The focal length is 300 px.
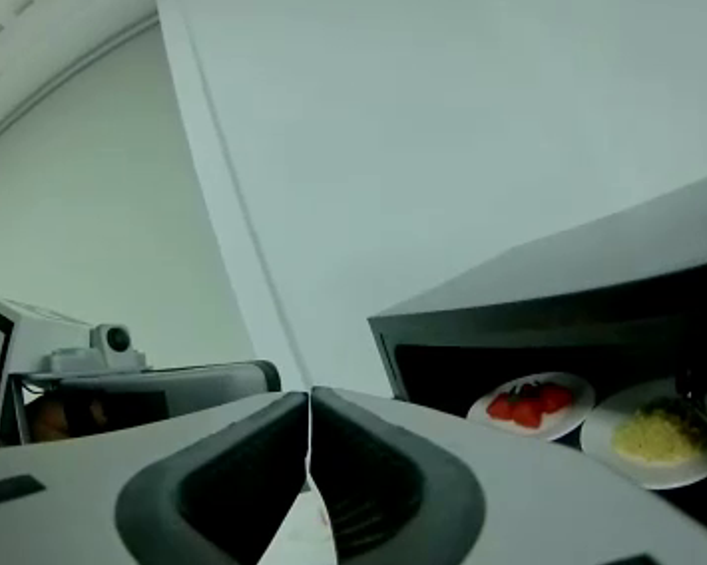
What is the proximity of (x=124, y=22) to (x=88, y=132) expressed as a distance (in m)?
0.609

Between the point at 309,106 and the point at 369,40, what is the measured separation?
30.8cm

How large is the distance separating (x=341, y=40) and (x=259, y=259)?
73.5cm

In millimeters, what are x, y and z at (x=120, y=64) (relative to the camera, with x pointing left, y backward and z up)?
(1044, -908, 969)

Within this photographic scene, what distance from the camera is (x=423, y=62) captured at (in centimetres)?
76.6

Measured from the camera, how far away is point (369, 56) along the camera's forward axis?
77.0 cm

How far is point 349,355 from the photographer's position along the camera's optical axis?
2.528ft

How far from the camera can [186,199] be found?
89.6cm

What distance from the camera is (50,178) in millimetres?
890

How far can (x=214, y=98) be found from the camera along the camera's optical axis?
0.771 metres

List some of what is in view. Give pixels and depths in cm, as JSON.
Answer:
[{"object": "red-food plate", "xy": [534, 406], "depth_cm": 30.8}]

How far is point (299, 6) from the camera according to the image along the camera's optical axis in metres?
0.773

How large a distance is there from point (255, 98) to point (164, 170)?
1.429 feet

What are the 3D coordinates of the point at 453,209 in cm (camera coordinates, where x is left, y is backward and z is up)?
(-26.5, -76.6, 18.6)

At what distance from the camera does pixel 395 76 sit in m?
0.768

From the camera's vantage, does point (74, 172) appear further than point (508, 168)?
Yes

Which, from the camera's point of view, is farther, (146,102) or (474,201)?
(146,102)
